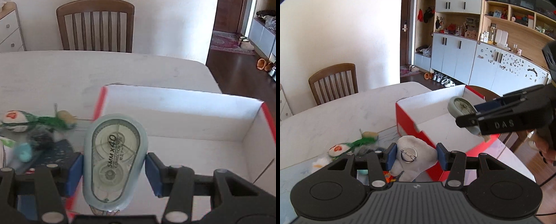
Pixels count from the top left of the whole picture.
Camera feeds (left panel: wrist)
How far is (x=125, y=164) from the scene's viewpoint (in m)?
0.138

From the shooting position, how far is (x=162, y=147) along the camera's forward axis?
379mm

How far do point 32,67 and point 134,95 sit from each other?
397 millimetres

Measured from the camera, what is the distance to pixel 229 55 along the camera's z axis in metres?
2.349

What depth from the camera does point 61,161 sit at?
34.7cm

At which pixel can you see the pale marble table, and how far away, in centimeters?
(35,73), 53.7 centimeters

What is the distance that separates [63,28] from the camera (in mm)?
1113

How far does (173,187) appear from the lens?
0.263ft

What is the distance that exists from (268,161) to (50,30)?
1.375 meters

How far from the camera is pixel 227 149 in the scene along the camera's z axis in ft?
1.247

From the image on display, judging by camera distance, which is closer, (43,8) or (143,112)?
(143,112)

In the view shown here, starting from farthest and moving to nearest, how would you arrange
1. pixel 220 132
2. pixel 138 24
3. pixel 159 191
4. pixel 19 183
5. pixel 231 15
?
1. pixel 231 15
2. pixel 138 24
3. pixel 220 132
4. pixel 159 191
5. pixel 19 183

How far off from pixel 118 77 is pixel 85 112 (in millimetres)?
149

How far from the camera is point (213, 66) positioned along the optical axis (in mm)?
2124

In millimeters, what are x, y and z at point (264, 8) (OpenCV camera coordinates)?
(1836, -1426, 2312)

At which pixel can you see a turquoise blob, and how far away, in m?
(24, 152), 0.326 m

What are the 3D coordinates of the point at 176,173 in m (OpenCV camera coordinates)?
(0.019, 0.030, 0.100)

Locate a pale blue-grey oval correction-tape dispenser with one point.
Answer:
[115, 161]

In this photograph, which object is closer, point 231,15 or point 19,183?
point 19,183

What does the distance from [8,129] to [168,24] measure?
1.147 m
